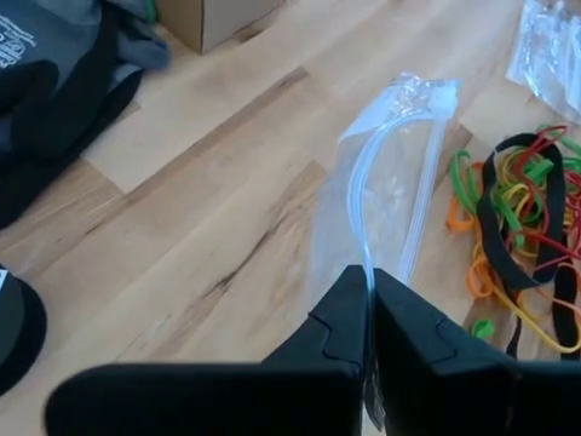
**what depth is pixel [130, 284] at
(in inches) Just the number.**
9.1

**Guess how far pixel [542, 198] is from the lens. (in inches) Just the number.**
11.4

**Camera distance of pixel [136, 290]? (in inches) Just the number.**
9.1

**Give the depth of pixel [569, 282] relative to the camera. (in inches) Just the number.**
10.7

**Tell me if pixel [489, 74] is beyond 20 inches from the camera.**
No

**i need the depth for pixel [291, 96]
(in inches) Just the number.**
12.4

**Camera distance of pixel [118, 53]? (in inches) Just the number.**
10.9

